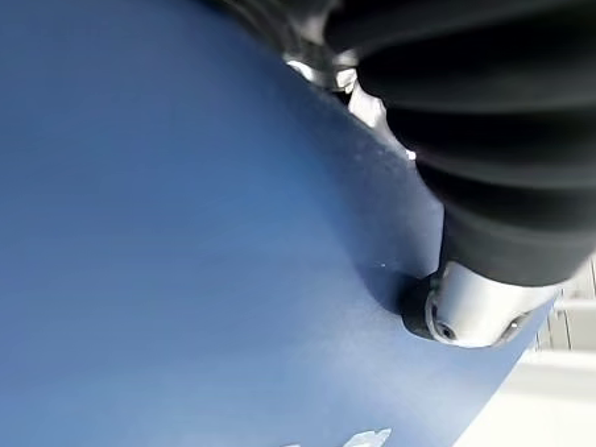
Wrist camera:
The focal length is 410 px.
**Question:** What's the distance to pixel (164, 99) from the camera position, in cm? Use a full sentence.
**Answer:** Pixel (164, 99) is at a depth of 7.3 cm.

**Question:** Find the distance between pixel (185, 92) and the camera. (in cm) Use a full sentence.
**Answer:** The depth of pixel (185, 92) is 7.5 cm.

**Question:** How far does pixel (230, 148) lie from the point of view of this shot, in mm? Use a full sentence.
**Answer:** Seen from the camera, pixel (230, 148) lies at a depth of 80 mm.

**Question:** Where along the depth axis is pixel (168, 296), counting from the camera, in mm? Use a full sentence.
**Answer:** Pixel (168, 296) sits 78 mm from the camera.

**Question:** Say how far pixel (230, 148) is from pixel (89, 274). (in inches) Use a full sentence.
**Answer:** The estimated distance from pixel (89, 274) to pixel (230, 148) is 1.3 in.

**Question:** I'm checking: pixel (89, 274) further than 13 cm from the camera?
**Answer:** Nope.

